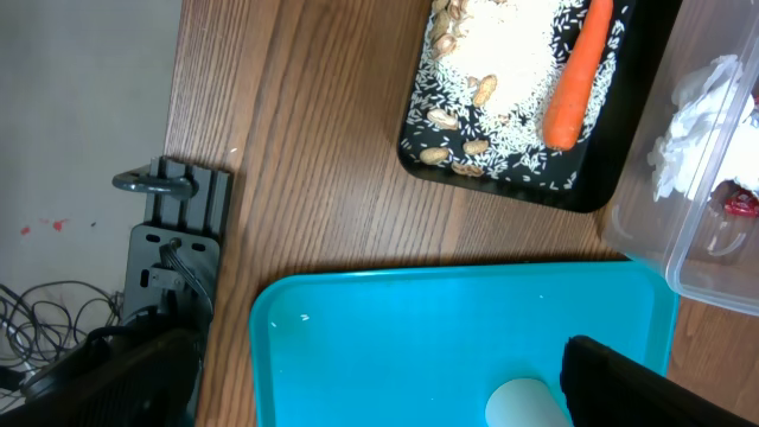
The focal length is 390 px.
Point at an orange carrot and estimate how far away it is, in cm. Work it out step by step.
Location: (578, 76)
Endpoints: (562, 69), (594, 78)
Apparent size = √((594 − 562)² + (78 − 69)²) = 33 px
Physical size ≈ 2.6 cm
Distance = focal length × physical size / apparent size = 390 × 2.6 / 33 = 30.7 cm
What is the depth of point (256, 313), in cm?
34.7
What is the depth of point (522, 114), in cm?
33.2
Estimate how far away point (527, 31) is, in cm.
31.4
